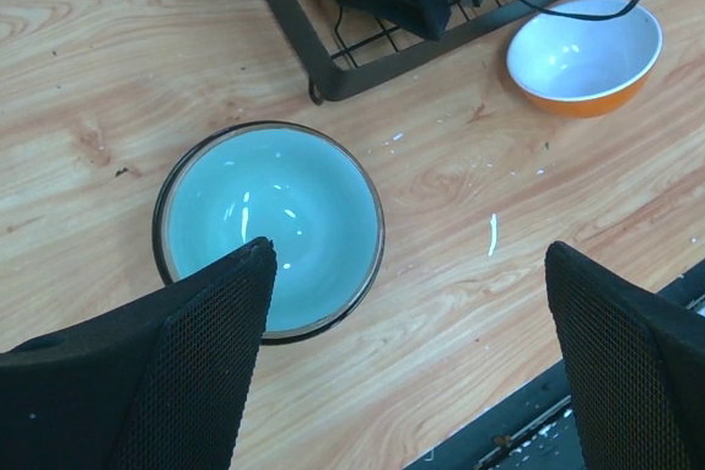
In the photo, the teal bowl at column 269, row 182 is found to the left of the gripper.
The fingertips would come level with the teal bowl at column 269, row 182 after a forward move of 125 millimeters.
